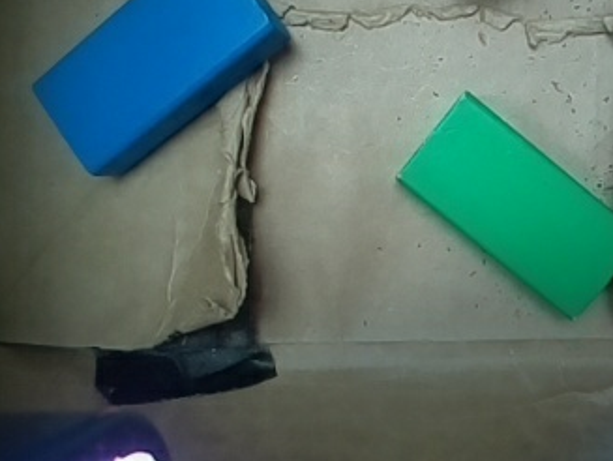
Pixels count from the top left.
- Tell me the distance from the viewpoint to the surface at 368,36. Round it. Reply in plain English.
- Close to 7 inches.
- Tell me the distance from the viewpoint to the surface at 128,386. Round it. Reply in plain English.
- Close to 7 inches.
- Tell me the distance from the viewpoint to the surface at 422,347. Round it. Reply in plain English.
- Close to 7 inches.
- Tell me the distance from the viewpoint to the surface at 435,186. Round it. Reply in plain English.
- Close to 7 inches.
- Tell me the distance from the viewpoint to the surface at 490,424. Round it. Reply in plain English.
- Close to 6 inches.
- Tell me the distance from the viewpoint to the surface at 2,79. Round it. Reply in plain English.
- Close to 8 inches.
